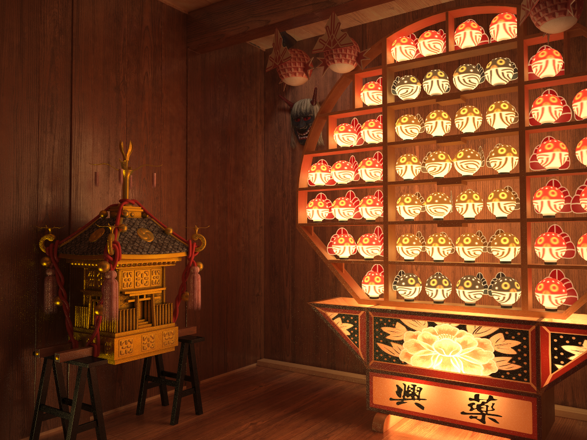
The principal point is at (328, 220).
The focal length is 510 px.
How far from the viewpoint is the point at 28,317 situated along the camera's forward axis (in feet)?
8.31

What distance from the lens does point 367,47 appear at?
143 inches

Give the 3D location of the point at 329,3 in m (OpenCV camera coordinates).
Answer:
(0.01, -1.21, 2.83)

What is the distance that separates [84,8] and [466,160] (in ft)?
7.37

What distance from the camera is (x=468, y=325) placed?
2430 mm

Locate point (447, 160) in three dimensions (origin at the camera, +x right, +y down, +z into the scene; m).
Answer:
(0.62, -0.31, 2.66)

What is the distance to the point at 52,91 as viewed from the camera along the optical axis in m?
2.66

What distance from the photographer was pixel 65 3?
2727 millimetres

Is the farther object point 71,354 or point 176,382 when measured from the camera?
point 176,382

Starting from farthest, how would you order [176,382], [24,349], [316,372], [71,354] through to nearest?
[316,372] → [176,382] → [24,349] → [71,354]

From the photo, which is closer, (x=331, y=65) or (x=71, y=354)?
(x=71, y=354)

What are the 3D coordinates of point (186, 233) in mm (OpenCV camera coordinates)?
(-959, 90, 3399)

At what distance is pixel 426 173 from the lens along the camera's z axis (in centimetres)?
336

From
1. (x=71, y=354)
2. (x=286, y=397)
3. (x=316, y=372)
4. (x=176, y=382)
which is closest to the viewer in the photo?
(x=71, y=354)

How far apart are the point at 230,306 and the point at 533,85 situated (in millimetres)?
2504

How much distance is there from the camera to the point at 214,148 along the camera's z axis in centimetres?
364

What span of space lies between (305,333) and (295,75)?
6.38 ft

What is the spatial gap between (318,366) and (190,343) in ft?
4.32

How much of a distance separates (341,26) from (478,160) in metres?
1.69

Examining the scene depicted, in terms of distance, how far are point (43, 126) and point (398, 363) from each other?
221 cm

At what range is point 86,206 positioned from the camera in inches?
110

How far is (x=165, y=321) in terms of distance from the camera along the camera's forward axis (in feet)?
8.70
